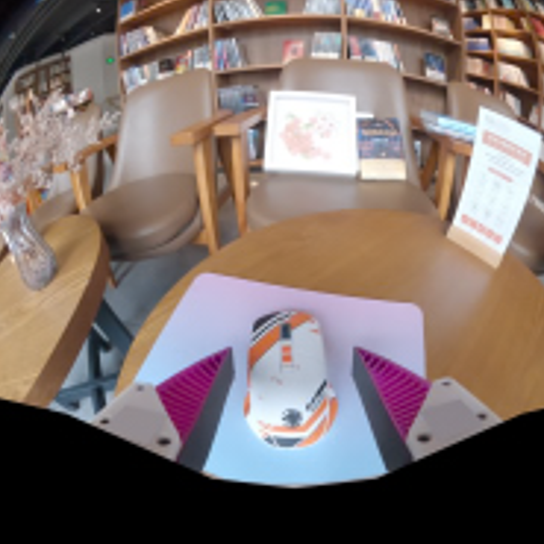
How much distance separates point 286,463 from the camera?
0.512ft

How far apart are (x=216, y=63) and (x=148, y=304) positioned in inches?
60.91

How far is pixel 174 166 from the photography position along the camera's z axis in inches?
33.97

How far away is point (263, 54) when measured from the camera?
137.3cm

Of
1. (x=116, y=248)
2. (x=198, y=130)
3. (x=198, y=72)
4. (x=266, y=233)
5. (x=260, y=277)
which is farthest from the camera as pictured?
(x=198, y=72)

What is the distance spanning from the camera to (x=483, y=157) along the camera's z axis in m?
0.229

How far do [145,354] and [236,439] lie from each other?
12.7cm

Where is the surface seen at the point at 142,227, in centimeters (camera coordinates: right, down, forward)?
(-33.4, -10.7, 59.4)

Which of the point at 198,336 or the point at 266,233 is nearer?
the point at 198,336

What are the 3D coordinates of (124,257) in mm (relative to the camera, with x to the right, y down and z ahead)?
(-399, -33, 613)

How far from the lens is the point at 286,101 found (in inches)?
27.40

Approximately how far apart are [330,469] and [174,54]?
232.9 centimetres

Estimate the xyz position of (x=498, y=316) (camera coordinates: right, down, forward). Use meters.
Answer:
(0.272, 0.061, 0.217)

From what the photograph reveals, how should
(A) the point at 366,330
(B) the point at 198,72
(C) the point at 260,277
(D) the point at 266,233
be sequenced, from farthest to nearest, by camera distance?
(B) the point at 198,72 → (D) the point at 266,233 → (C) the point at 260,277 → (A) the point at 366,330

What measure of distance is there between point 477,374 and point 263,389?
0.209 metres

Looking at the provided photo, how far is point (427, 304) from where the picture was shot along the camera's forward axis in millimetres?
250

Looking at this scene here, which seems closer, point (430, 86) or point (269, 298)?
point (269, 298)

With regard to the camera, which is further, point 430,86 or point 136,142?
point 430,86

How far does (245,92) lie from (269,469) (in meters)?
1.860

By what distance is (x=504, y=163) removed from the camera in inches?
8.01

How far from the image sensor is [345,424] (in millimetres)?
174

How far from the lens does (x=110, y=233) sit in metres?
0.584

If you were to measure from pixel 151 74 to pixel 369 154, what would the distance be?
1.781m
